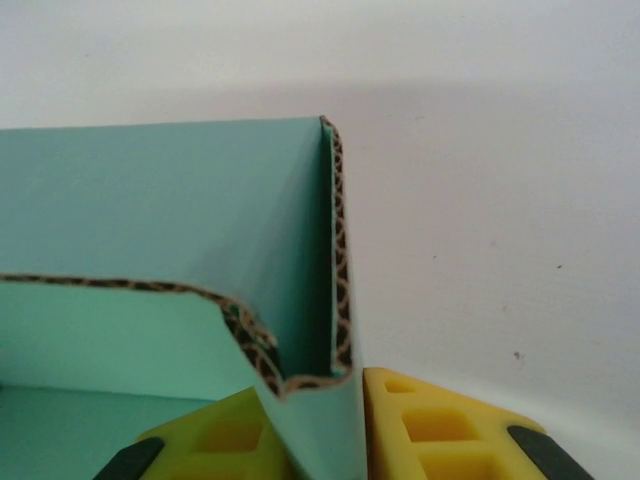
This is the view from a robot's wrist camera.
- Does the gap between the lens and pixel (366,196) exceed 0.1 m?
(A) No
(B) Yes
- B
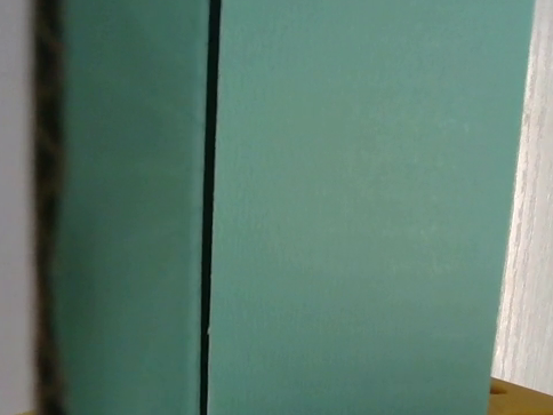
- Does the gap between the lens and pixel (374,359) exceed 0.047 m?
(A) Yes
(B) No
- A
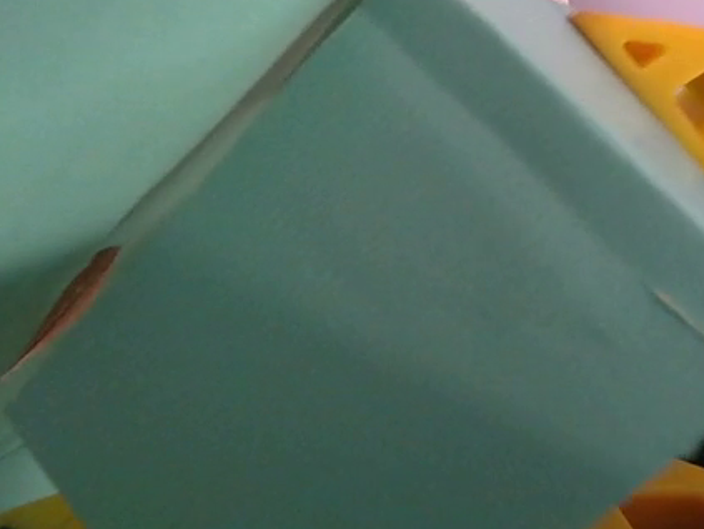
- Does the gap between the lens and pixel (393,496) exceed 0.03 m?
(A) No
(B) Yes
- B
